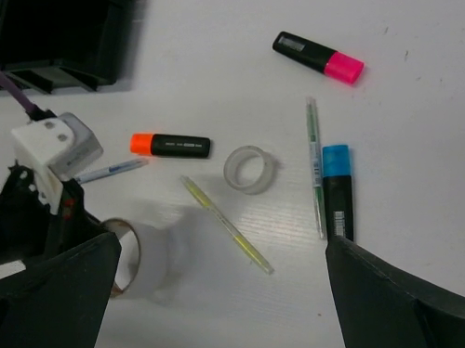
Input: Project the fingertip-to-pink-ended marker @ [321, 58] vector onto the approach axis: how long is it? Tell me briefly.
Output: Roughly 10.9 in.
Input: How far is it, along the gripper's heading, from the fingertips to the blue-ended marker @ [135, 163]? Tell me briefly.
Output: 9.8 in or so.
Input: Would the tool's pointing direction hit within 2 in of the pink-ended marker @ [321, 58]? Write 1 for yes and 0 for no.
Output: 0
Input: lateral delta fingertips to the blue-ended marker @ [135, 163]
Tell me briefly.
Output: Roughly 4.8 in left for the blue-ended marker @ [135, 163].
